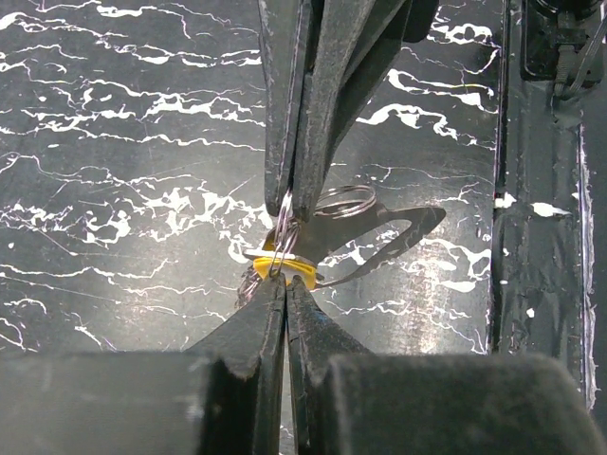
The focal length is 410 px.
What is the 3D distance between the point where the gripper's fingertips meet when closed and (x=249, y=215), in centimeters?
21.6

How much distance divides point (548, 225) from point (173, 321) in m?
0.323

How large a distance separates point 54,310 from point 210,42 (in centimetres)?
29.8

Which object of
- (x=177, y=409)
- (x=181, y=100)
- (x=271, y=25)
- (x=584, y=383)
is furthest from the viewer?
(x=181, y=100)

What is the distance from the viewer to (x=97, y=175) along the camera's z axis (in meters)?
0.377

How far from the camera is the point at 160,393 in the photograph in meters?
0.031

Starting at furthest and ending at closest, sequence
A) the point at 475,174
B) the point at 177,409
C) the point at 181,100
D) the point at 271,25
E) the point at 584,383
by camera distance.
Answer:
the point at 181,100 > the point at 475,174 > the point at 584,383 > the point at 271,25 > the point at 177,409

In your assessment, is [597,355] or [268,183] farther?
[597,355]

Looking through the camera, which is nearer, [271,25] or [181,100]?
[271,25]

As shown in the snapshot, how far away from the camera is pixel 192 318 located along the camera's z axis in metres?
0.332

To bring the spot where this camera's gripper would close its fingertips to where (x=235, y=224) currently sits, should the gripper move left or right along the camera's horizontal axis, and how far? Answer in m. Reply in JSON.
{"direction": "left", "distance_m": 0.052}

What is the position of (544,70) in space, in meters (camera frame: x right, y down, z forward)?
(0.226, -0.147, 0.389)

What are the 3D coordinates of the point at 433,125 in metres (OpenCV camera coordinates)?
(0.120, -0.094, 0.381)

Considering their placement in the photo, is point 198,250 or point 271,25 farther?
point 198,250

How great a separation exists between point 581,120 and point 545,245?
0.126 m

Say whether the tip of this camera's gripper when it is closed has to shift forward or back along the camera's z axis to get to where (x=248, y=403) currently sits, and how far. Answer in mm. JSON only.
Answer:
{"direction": "back", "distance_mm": 102}

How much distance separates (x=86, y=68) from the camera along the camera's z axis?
1.370 ft

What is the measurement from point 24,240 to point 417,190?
0.354m

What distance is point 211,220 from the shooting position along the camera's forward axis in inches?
14.13

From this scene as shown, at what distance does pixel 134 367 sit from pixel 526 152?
0.407 m

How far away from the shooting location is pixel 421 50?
1.338ft

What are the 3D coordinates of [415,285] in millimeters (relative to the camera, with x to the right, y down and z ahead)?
(91, 47, 334)

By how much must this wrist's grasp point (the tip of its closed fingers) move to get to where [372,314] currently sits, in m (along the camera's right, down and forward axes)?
(0.062, 0.050, 0.179)

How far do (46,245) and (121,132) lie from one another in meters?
0.126

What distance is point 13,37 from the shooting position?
436mm

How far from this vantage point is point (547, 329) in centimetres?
32.2

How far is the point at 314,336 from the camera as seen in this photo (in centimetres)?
8.6
